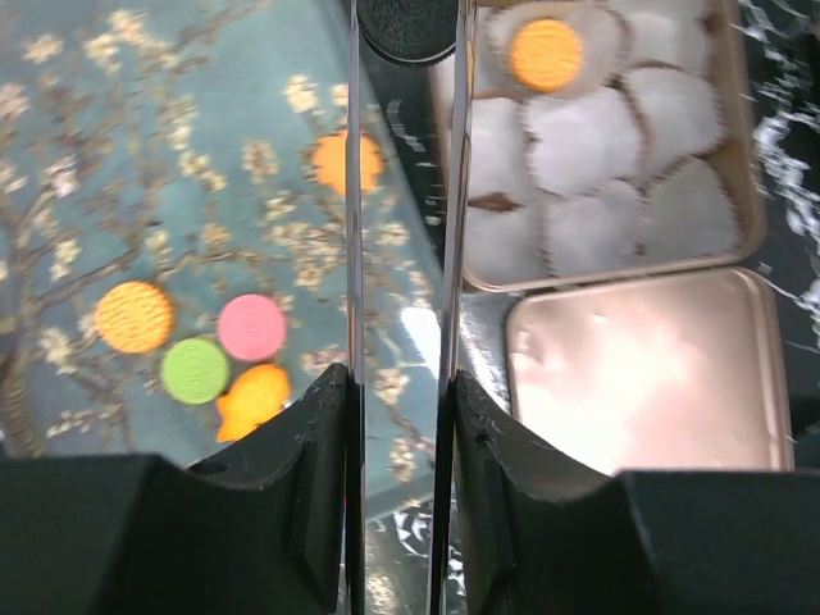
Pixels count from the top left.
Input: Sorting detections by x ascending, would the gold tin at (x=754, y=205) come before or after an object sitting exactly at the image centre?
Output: After.
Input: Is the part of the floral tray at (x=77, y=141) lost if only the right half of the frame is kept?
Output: Yes.
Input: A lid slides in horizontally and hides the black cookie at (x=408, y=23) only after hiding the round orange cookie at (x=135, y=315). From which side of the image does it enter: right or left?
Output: Left.
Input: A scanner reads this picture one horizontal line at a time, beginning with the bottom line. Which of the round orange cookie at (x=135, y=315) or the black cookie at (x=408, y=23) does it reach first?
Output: The round orange cookie.
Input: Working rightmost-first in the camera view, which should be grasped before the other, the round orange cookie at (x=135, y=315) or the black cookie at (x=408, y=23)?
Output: The black cookie.
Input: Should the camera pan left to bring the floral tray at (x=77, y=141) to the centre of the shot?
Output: Yes.
